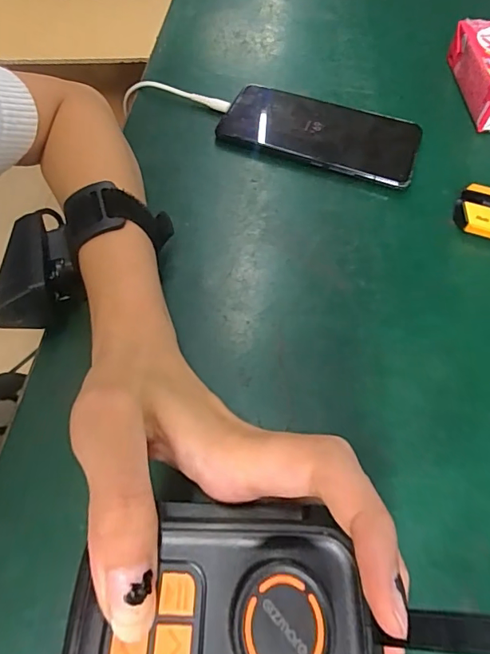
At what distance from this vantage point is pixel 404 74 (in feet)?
1.197

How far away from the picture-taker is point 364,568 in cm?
13.9

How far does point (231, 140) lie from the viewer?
0.332 m

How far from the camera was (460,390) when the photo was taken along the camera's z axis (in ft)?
0.874

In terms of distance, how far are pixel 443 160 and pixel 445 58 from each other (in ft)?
0.440

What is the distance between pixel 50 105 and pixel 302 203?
0.185 metres

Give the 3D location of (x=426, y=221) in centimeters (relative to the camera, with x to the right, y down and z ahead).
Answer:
(12.9, -7.9, 30.8)

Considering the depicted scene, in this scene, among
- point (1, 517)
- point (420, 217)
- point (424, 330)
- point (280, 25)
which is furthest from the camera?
point (280, 25)

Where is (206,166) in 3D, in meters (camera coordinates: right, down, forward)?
(-0.030, -0.130, 0.331)

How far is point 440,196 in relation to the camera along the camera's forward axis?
1.040ft

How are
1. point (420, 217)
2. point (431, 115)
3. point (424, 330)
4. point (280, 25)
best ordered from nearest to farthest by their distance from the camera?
point (424, 330), point (420, 217), point (431, 115), point (280, 25)

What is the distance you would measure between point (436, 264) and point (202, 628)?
0.757 ft

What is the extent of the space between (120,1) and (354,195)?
49.1 cm

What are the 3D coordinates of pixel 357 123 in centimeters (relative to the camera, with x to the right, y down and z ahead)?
(9.3, -16.9, 33.3)

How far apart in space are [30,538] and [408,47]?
46.4 centimetres

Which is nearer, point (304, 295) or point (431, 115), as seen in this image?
point (304, 295)

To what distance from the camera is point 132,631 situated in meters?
0.151

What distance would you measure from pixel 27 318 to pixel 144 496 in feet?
0.496

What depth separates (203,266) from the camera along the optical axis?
11.72 inches

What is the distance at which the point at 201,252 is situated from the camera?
30.2cm

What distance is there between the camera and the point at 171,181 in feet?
1.066

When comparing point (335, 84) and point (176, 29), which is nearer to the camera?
point (335, 84)
